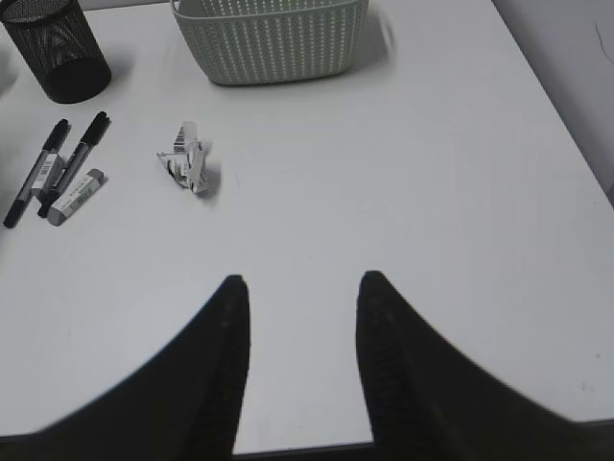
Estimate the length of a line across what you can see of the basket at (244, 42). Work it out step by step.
Actual span ≈ 16.9 cm
Edges: (187, 42), (357, 42)
Apparent span = 357 - 187 = 170 px
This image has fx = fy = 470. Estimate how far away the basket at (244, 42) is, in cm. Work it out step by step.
Distance from the camera = focal length * actual span / apparent span = 470 * 16.9 / 170 = 46.7 cm
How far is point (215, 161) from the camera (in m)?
0.447
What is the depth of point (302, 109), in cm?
48.5
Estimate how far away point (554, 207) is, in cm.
38.9
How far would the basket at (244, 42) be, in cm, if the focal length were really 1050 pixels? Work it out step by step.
Distance from the camera = focal length * actual span / apparent span = 1050 * 16.9 / 170 = 104.4 cm
